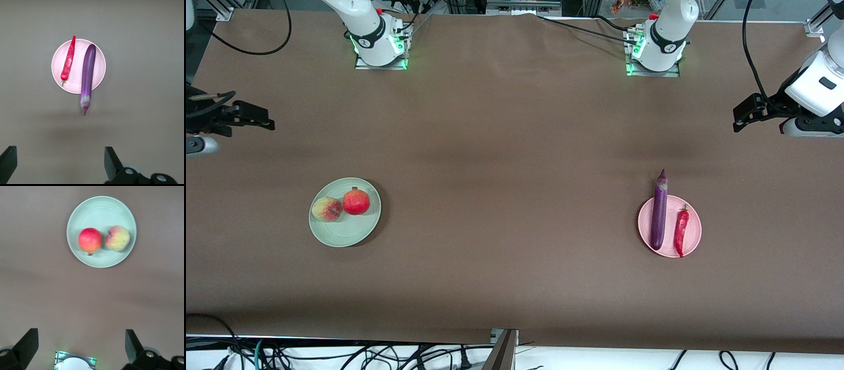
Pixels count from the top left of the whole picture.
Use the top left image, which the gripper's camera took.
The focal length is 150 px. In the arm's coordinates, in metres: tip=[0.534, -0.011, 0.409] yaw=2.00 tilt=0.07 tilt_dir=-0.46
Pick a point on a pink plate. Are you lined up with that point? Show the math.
Pink plate: pixel (77, 74)
Where the gripper would land: (73, 95)
Gap right in the picture ≈ 0.017 m
Gap up in the picture ≈ 0.079 m
Picture right, in the arm's axes = (cos(yaw), sin(yaw)) = (cos(2.00), sin(2.00)) = (-0.416, 0.909)
Picture up, in the arm's axes = (-sin(yaw), cos(yaw)) = (-0.909, -0.416)
Move = gap right × picture right + gap up × picture up = 0.017 × (-0.416, 0.909) + 0.079 × (-0.909, -0.416) = (-0.079, -0.017) m
Goal = tip + move = (0.534, -0.011) + (-0.079, -0.017) = (0.455, -0.028) m
Length of the move = √((-0.079)² + (-0.017)²) = 0.081 m
Lined up (within 0.02 m)? 0.081 ≥ 0.02, so no
